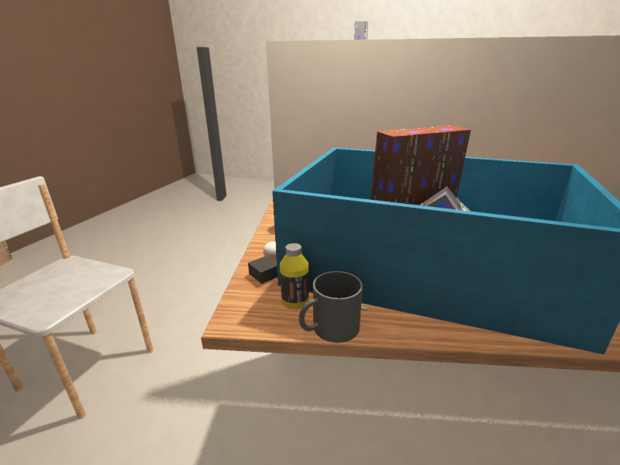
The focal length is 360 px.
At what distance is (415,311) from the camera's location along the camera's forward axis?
2.254 feet

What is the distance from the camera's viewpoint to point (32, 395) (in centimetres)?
152.9

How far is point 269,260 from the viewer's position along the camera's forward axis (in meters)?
0.826

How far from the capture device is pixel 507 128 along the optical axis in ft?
3.957

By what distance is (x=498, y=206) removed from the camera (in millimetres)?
920

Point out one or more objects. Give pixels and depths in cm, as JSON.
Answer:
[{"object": "box", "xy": [418, 163], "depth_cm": 75.7}, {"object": "bottle", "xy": [294, 277], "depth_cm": 67.7}, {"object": "block", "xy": [263, 270], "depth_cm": 78.7}, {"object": "mug", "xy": [332, 311], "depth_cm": 59.6}]

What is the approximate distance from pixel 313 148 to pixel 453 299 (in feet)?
2.665

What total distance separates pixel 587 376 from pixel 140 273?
2.550 meters

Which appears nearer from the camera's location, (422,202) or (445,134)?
(445,134)

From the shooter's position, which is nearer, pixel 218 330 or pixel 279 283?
pixel 218 330

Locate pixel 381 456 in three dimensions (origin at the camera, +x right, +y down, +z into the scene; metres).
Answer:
(0.258, 0.807, 1.277)

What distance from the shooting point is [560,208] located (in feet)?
2.831

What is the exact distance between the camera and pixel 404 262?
2.141ft

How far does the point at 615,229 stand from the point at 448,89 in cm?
80.2

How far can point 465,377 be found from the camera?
1.593 metres

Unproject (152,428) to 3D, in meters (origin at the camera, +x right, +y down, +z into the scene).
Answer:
(-0.615, 0.766, 1.384)

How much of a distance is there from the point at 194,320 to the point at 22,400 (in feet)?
2.536

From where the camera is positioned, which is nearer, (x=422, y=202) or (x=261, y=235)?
(x=422, y=202)
